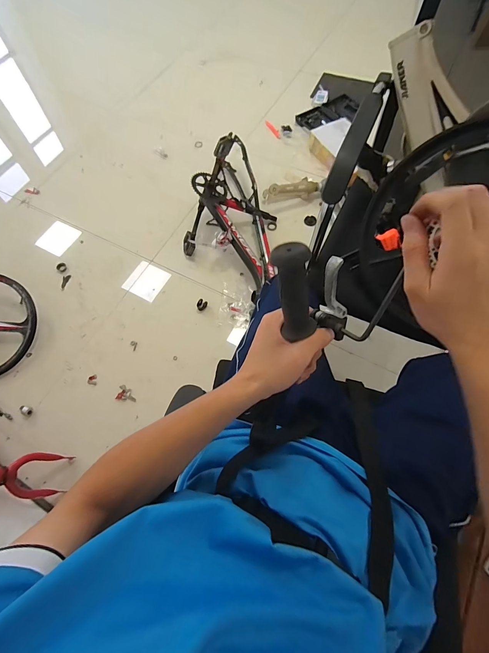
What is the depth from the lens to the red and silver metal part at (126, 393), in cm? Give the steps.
Edge pixels: (114, 399), (136, 399)
Real size across the view ~ 7.6 cm
Apparent size = 136 - 114 = 22 px
Focal length ~ 310 px
Depth = focal length * real size / apparent size = 310 * 7.6 / 22 = 107.1 cm
